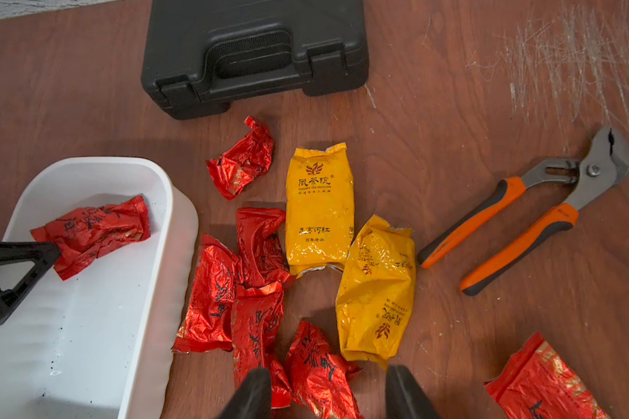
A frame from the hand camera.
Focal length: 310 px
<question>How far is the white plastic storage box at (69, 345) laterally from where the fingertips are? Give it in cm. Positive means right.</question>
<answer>-26</answer>
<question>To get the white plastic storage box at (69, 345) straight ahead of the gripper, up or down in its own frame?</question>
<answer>down</answer>
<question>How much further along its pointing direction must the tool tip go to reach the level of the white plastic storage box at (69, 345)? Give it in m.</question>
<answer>0.15</answer>
